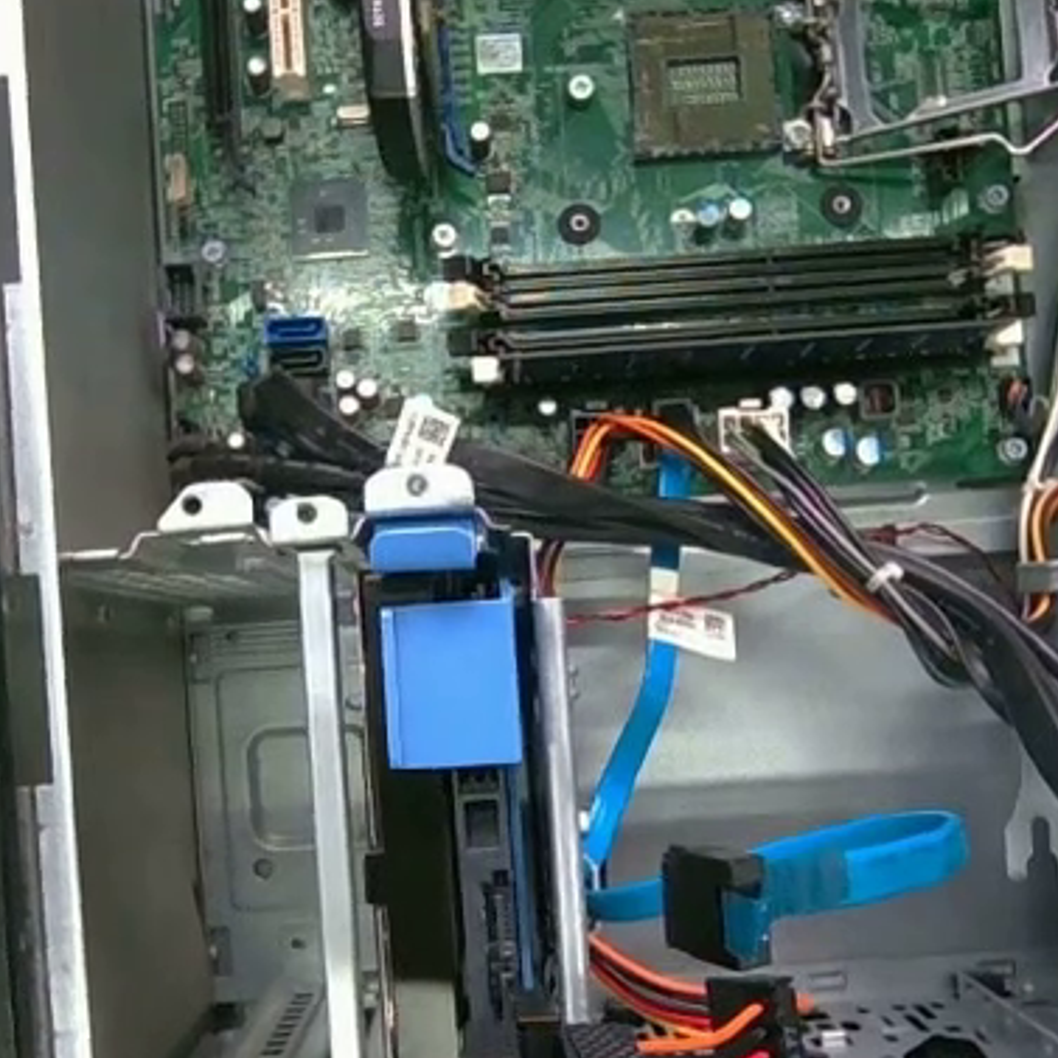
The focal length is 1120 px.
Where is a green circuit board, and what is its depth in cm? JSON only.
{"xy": [537, 51], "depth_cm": 32.1}
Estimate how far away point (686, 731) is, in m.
0.34
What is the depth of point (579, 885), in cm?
19.0
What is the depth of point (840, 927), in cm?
33.5
